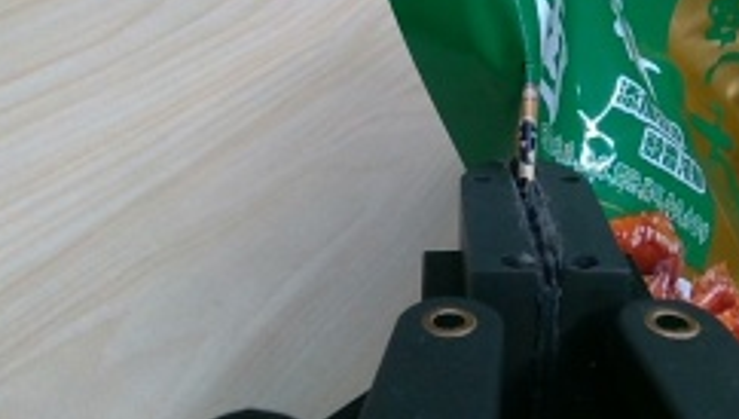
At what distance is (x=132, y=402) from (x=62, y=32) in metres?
0.167

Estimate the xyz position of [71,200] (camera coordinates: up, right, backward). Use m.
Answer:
(0.004, -0.098, -0.236)

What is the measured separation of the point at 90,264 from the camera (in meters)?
0.221

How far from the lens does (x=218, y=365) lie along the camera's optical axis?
8.06 inches

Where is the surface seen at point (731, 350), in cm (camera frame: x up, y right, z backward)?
(-1.4, 3.5, -6.1)

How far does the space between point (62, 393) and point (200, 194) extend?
0.076 metres

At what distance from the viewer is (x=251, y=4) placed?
0.313 m

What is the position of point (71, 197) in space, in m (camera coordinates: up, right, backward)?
(0.005, -0.098, -0.236)

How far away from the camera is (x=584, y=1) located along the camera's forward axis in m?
0.126

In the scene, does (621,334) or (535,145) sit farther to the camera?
(535,145)

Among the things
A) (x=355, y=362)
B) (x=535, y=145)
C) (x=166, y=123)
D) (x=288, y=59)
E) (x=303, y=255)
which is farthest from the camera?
(x=288, y=59)

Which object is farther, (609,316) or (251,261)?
(251,261)

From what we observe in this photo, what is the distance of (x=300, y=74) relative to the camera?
28.6 cm

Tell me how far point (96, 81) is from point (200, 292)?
10.7 cm

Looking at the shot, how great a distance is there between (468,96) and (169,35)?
0.664 feet

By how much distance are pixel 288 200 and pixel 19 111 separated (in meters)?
0.104

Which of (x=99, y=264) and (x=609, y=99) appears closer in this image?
(x=609, y=99)

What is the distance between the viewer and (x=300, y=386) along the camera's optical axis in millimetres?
203

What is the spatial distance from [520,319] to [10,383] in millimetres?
169

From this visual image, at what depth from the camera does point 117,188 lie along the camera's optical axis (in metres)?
0.240

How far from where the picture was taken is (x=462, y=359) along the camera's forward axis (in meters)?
0.063

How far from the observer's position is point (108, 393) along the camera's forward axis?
0.197 m

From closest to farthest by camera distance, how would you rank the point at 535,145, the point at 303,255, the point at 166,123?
the point at 535,145, the point at 303,255, the point at 166,123
